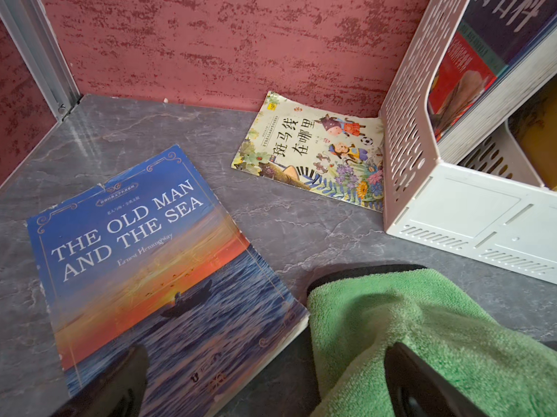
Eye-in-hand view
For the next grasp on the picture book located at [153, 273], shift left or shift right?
To grasp the picture book located at [153, 273], the jaws have to slide left.
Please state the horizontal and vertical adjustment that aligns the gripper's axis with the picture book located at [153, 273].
Aligning the claw with the picture book located at [153, 273] in the tool frame takes 8.9 cm left and 3.7 cm down.
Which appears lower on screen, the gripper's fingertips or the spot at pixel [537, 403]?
The spot at pixel [537, 403] is lower in the frame.
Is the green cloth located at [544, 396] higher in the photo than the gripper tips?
No.
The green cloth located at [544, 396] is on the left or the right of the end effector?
Relative to my fingers, the green cloth is on my right.
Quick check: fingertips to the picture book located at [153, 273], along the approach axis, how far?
Only counting the approach direction, the picture book located at [153, 273] is forward of the fingertip plane by 9.1 cm.
